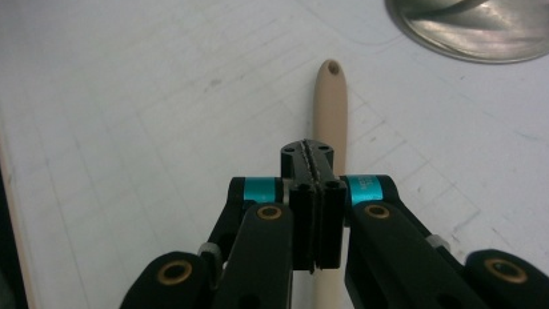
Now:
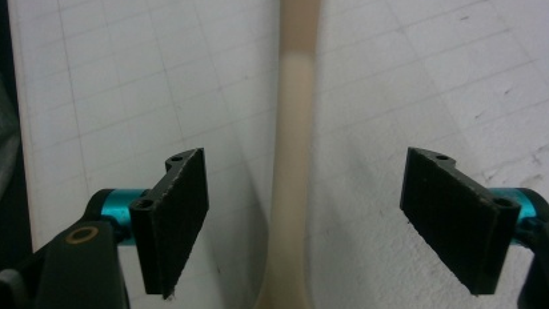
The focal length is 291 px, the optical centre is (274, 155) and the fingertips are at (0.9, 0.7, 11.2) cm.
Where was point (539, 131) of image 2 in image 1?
[449, 214]
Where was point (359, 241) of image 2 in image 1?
out of view
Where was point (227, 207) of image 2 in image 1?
out of view
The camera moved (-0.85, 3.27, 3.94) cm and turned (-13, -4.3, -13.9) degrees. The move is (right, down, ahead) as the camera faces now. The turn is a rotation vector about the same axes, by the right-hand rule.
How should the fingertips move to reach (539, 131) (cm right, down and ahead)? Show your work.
Match in image 1: (449, 214)
Lens distortion: small
With the camera's turn undone = (449, 214) rotated by (13, 4.3, 13.9) degrees = (461, 192)
Shift in x = 461 - 539 = -78 px
Pixels from centre = 461 - 274 = 187 px
Depth = (focal length · move right - pixels from centre · move ahead) / shift = (291 · (-0.85) - 187 · 3.94) / (-78) = (-247.35 - 736.78) / (-78) = -984.13 / (-78) = 12.6 cm
Right of the camera = (x - centre x) · depth / focal length = (539 - 274) · 12.6 / 291 = 11.5 cm
Down from the camera = (y - centre y) · depth / focal length = (131 - 155) · 12.6 / 291 = -1.0 cm
From the fingertips = (right, down, depth) - fingertips = (11.5, -1.0, 12.6) - (0.9, 0.7, 11.2) = (10.6, -1.7, 1.4) cm
Would closing now pinch that exact spot? no
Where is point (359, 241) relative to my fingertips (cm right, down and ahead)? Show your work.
Match in image 1: out of view, so can't triangulate
Estimated depth ≈ 11.7 cm
Right of the camera = (x - centre x) · depth / focal length = (359 - 274) · 11.7 / 291 = 3.4 cm
Down from the camera = (y - centre y) · depth / focal length = (241 - 155) · 11.7 / 291 = 3.5 cm
From the fingertips = (right, down, depth) - fingertips = (3.4, 3.5, 11.7) - (0.9, 0.7, 11.2) = (2.5, 2.8, 0.5) cm
Would closing now pinch that exact spot? no
